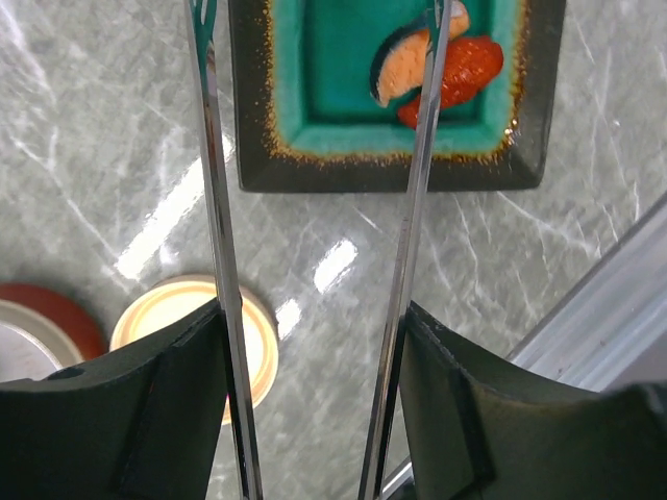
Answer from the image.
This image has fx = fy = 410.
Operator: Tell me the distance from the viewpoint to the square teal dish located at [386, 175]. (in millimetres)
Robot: 272 mm.
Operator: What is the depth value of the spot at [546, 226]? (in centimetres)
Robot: 31.6 cm.
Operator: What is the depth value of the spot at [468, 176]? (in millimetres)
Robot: 276 mm.
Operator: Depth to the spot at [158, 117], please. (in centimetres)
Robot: 26.7 cm.
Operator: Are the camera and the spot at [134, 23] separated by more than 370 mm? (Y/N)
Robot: N.
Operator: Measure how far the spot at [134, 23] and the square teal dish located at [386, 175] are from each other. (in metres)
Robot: 0.185 m.
